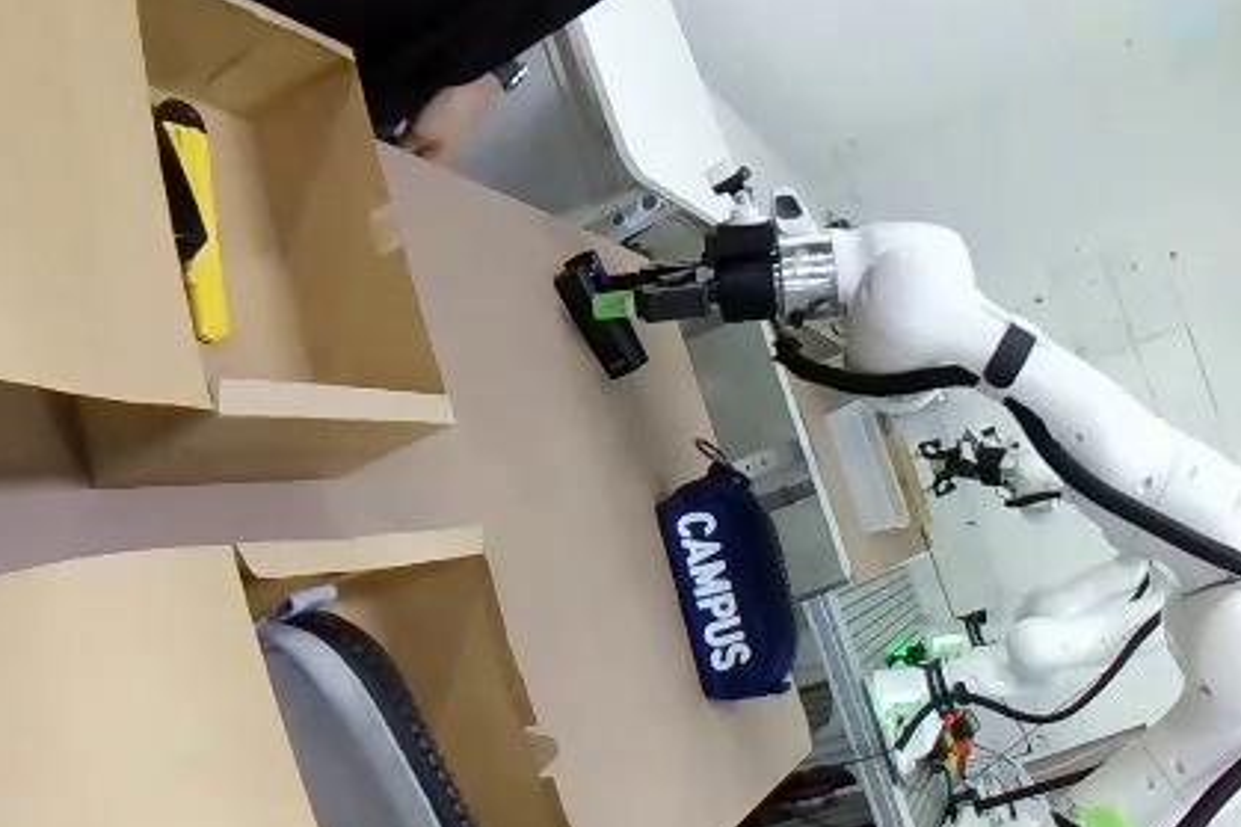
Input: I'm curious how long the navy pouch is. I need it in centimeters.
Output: about 21.1 cm
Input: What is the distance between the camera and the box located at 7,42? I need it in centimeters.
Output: about 29.6 cm
